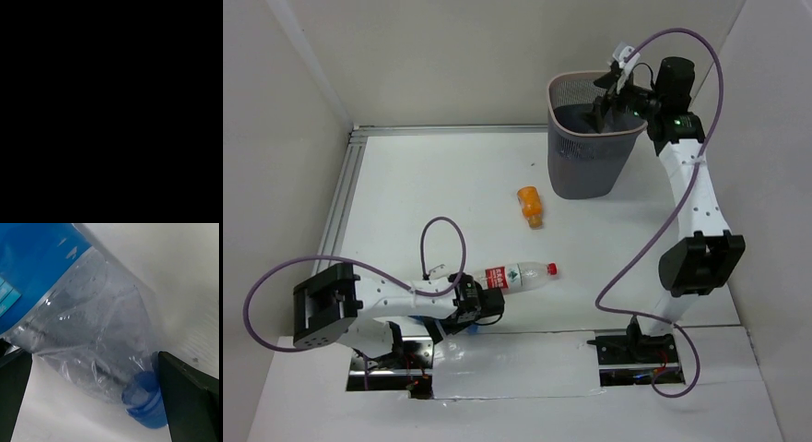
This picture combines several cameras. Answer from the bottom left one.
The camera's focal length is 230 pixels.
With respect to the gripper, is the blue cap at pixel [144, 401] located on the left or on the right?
right
